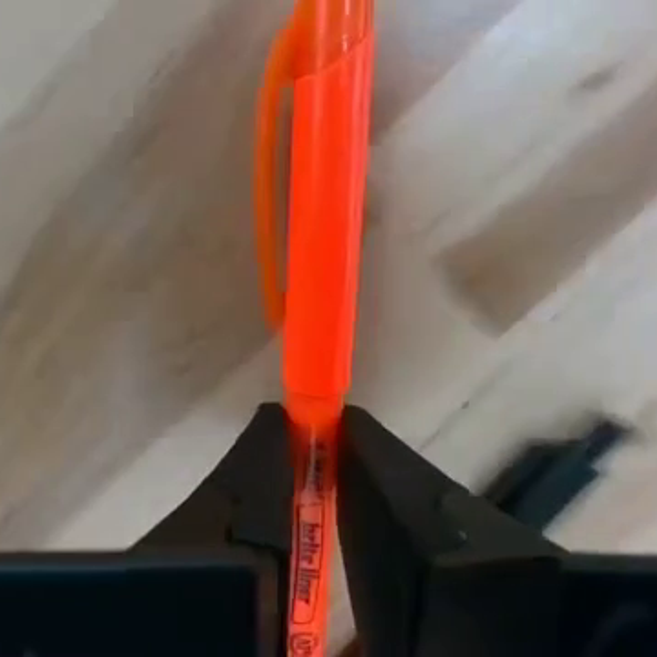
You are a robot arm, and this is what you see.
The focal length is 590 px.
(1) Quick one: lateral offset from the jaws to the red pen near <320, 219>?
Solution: Maybe 2 mm to the left.
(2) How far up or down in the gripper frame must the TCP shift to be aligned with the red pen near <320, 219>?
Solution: Nudge it 41 mm up.
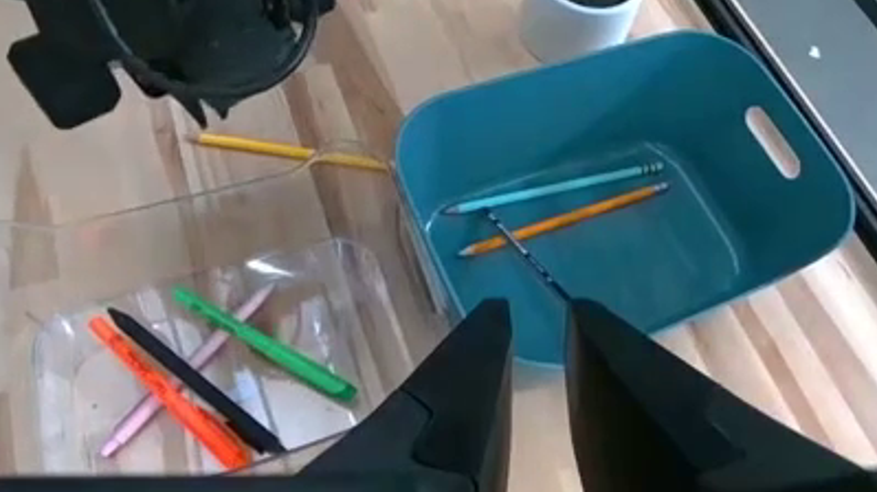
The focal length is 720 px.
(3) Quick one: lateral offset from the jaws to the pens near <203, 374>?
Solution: Maybe 192 mm to the left.
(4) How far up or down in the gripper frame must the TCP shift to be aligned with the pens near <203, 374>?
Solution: Nudge it 209 mm down.
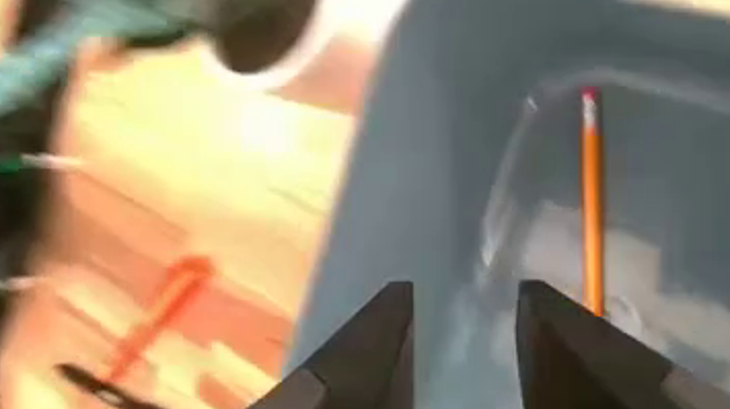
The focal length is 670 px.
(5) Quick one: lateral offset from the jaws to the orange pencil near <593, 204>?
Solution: Maybe 80 mm to the right.
